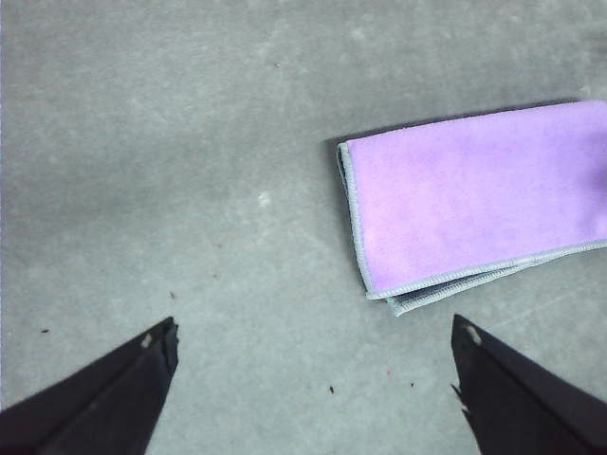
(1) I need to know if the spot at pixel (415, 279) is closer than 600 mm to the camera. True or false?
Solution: true
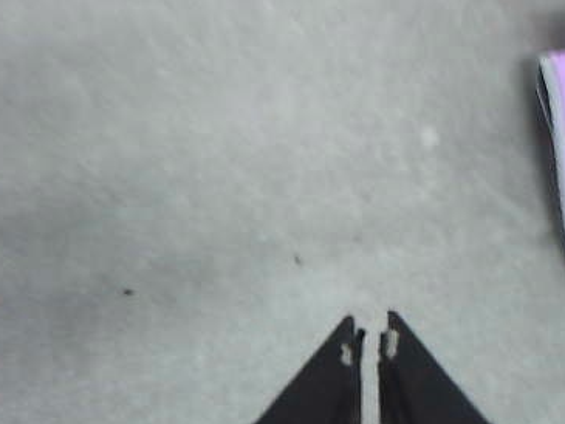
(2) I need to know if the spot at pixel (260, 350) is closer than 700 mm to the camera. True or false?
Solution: true
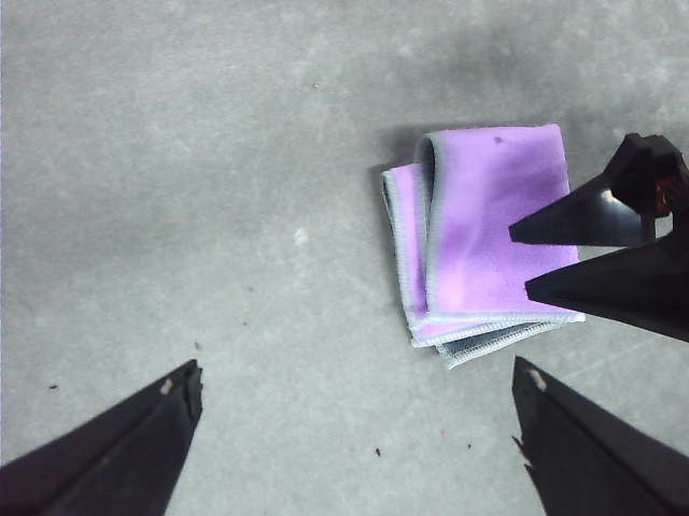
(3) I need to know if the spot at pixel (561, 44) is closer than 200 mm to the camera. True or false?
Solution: false
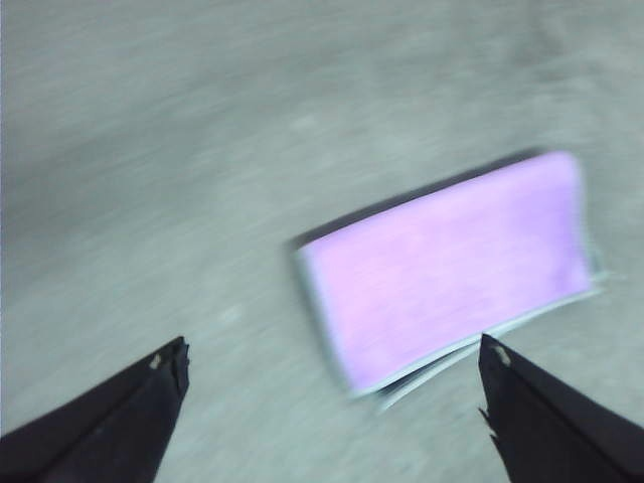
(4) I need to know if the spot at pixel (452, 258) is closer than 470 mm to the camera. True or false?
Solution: true
